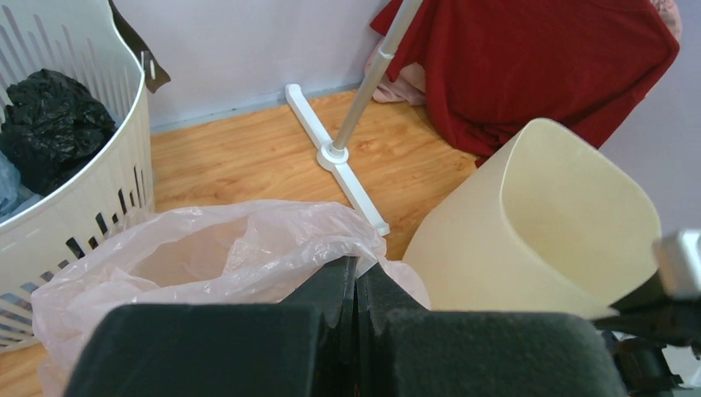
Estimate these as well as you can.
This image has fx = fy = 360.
From the camera's viewpoint, the farther of the surface at (404, 43) and the surface at (39, 139) is the surface at (404, 43).
From the camera's viewpoint, the farther of the surface at (672, 338) and the surface at (658, 104) is the surface at (658, 104).
From the camera's viewpoint, the farther of the surface at (215, 82) and the surface at (102, 101) is the surface at (215, 82).
Relative to the camera, the surface at (378, 27) sits at a depth of 72.1 centimetres.
